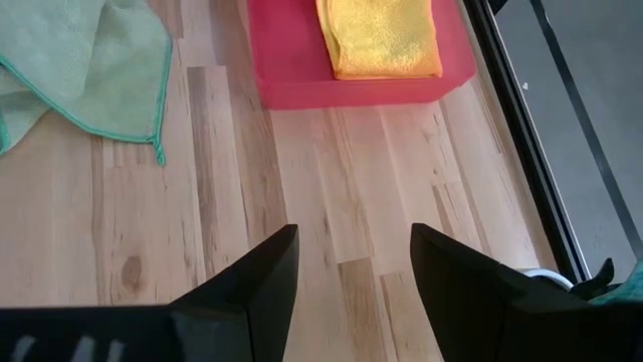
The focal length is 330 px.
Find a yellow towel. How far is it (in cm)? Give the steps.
Position in the image: (378, 30)
Opposite edges: (326, 39), (436, 39)
Span in pixels = 436 − 326 = 110 px
Actual span ≈ 14.3 cm
Distance = focal length × actual span / span in pixels = 330 × 14.3 / 110 = 42.9 cm
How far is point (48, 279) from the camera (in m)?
0.290
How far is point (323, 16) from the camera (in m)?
0.399
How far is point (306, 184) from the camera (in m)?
0.366
